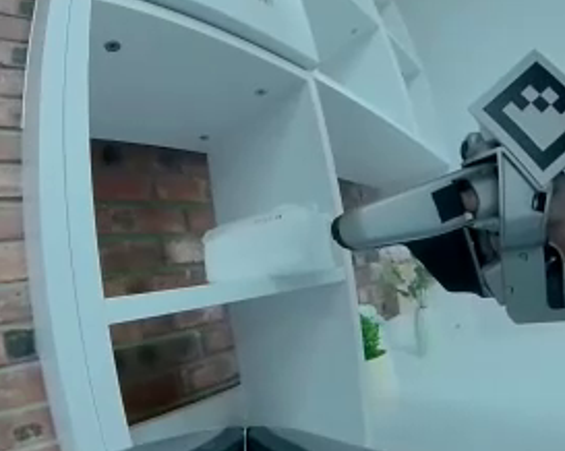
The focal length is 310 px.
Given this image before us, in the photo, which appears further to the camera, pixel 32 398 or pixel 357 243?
pixel 32 398

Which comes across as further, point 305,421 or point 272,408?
point 272,408

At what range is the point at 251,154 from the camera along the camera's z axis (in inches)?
17.52

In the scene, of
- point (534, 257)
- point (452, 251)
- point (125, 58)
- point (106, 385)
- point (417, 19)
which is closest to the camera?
point (106, 385)

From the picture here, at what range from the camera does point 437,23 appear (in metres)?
0.937

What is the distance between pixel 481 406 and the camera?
0.417 meters

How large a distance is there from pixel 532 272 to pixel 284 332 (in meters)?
0.299

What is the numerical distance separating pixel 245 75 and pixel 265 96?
0.172 ft

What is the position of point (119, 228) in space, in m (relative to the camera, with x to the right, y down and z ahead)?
(-0.262, -0.001, 0.464)

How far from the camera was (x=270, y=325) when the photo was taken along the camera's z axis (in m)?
0.418

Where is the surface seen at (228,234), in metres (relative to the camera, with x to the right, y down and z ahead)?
(-0.048, 0.008, 0.279)

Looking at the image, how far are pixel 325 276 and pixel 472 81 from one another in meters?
0.919

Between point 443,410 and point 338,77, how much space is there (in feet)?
2.564

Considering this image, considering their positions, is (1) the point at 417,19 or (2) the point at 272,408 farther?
(1) the point at 417,19

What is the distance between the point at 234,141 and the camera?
0.470m

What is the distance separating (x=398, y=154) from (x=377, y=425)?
1.922 feet

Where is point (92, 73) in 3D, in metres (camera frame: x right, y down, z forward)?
(-0.183, -0.159, 0.270)

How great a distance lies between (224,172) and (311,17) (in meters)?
0.462

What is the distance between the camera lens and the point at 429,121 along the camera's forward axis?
0.932m

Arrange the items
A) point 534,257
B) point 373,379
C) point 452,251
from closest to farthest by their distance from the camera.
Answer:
point 534,257
point 452,251
point 373,379

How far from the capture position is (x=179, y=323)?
1.647 feet

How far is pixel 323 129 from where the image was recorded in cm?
37.5

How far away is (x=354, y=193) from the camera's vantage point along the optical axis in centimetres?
106.4
